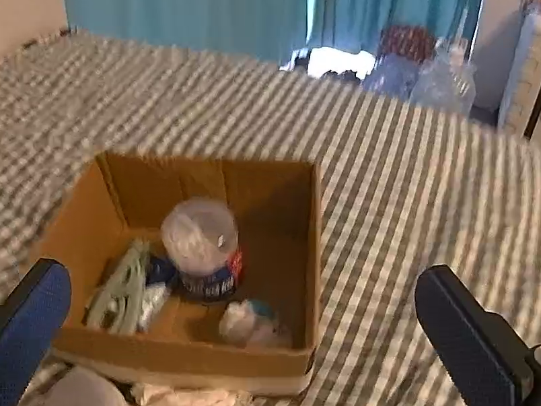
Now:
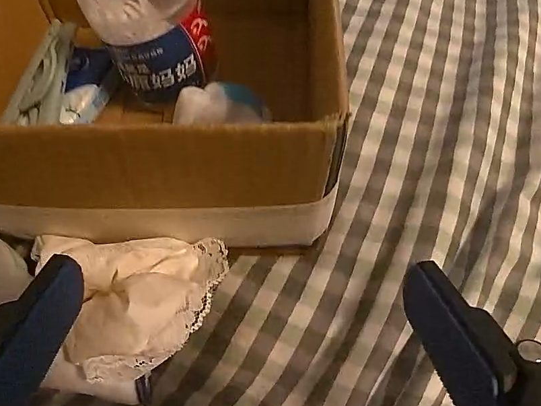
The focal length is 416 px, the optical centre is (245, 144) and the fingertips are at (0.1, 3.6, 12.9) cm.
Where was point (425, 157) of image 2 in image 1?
[374, 342]
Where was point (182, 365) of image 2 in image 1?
out of view
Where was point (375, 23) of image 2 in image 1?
[353, 245]
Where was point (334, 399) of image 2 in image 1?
out of view
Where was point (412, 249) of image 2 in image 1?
[356, 399]
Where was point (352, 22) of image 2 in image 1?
[337, 245]
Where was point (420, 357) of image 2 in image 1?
out of view
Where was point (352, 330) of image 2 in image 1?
out of view
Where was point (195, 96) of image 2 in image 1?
[236, 311]
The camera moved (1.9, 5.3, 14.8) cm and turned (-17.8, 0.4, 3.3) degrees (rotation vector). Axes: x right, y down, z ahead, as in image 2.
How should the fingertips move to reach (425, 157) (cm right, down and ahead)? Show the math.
In image 1: (374, 342)
Lens distortion: too large to triangulate
Depth by eye ≈ 21.4 cm
Right of the camera ≈ 9.9 cm
Down from the camera ≈ 0.7 cm
Offset = (right, down, depth) − fingertips = (9.9, 0.7, 21.4) − (0.1, 3.6, 12.9) = (9.8, -2.9, 8.5) cm
Between the fingers? no
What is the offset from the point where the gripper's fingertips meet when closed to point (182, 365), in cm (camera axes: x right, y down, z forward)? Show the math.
In image 1: out of view, so can't triangulate
Depth by eye ≈ 17.1 cm
Right of the camera ≈ -2.9 cm
Down from the camera ≈ 10.2 cm
Offset = (right, down, depth) − fingertips = (-2.9, 10.2, 17.1) − (0.1, 3.6, 12.9) = (-3.0, 6.6, 4.2) cm
Between the fingers? no
